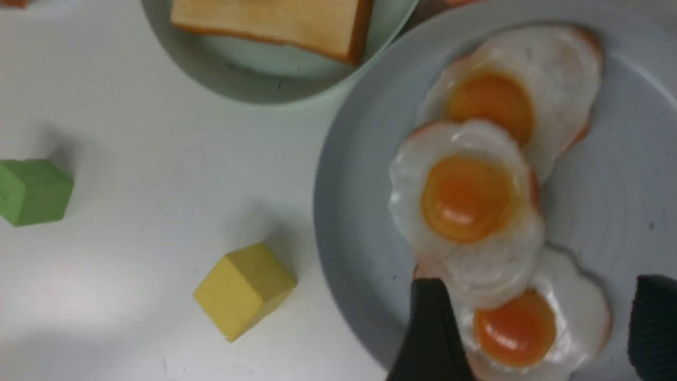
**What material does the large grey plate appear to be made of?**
The large grey plate appears to be made of plastic or ceramic.

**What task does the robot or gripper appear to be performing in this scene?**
Handling fried eggs on a plate

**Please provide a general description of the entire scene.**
A large grey plate holding three fried eggs, which may be imitation food, rests on a white surface. A green block and a yellow block lie to the left, and a smaller pale dish at the top holds what looks like a slice of bread. Dark gripper fingers are visible along the lower edge and the right side of the photo.

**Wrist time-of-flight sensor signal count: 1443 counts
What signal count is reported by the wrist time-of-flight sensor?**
The wrist time-of-flight sensor reports a signal count of 1443 counts.

**Checking: how far is the fried eggs at pixel column 465, row 201 from my camera right now?**
about 0.216 metres

